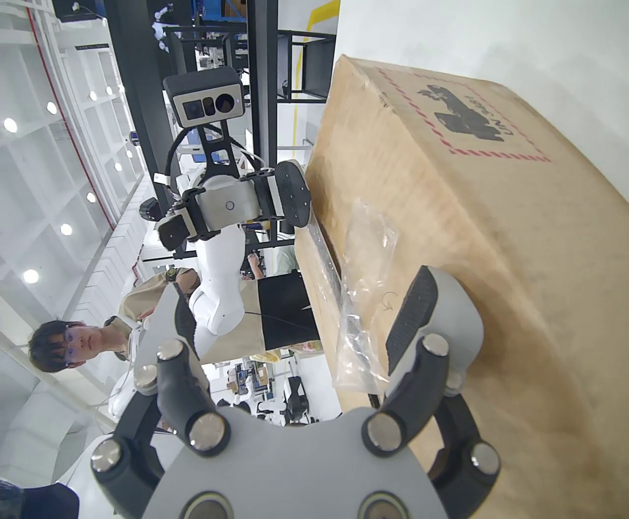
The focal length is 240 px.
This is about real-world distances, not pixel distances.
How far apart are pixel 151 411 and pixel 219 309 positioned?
471mm

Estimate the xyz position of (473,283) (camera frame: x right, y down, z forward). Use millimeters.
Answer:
(68, 12, 101)

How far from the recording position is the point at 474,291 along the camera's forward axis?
0.101 metres

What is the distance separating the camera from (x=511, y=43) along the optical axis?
184 millimetres

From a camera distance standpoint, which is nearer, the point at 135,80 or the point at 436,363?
the point at 436,363

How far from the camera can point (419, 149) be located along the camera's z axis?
0.376 ft

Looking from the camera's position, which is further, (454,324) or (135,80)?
(135,80)

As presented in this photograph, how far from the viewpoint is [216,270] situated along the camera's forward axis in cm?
43.3

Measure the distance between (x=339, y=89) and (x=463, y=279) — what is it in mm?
153

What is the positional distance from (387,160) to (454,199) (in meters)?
0.050

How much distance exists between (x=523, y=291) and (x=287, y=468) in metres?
0.094

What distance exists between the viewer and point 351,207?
0.582 ft

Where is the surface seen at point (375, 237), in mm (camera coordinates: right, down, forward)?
(40, -11, 156)

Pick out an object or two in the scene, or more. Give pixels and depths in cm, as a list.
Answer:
- box [467, 221]: 9.9 cm

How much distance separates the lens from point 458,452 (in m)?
0.065

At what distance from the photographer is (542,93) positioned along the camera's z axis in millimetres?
172

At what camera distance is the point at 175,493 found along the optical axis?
0.049m

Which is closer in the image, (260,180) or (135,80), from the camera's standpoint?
(260,180)
